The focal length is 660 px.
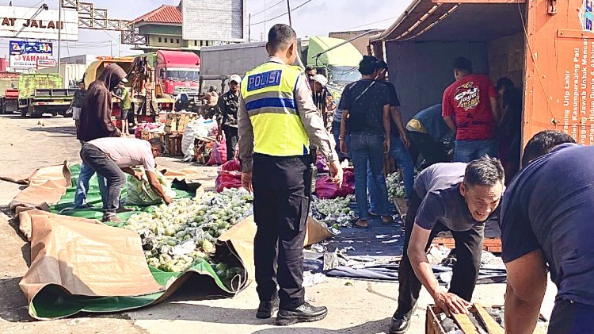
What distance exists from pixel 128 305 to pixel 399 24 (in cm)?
483

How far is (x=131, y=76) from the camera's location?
2201 cm

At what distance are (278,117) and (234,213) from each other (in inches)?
96.4

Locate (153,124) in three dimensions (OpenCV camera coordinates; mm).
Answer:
(-4167, -1241, 19068)

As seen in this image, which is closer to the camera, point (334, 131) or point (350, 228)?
point (350, 228)

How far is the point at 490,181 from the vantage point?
123 inches

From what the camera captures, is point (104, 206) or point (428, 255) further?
point (104, 206)

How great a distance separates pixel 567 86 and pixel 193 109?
1760cm

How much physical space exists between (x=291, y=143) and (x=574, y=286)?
9.11ft

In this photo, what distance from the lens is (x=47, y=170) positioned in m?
11.0

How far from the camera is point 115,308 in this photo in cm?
497

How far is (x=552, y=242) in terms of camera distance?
217 centimetres

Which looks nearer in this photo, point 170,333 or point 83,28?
point 170,333

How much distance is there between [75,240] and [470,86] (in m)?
4.46

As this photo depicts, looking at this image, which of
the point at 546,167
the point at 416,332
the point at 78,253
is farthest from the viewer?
the point at 78,253

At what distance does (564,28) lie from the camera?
20.4 ft

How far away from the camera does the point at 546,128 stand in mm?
6335

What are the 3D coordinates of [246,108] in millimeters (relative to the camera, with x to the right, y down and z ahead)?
(-377, -439, 4920)

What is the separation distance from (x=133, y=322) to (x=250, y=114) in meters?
1.73

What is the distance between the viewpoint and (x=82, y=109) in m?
8.56

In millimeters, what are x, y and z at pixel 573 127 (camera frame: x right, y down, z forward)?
(2699, -387, 6391)

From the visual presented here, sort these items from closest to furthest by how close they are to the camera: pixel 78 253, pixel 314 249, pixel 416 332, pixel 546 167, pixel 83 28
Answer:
pixel 546 167, pixel 416 332, pixel 78 253, pixel 314 249, pixel 83 28

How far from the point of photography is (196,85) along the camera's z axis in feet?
92.3
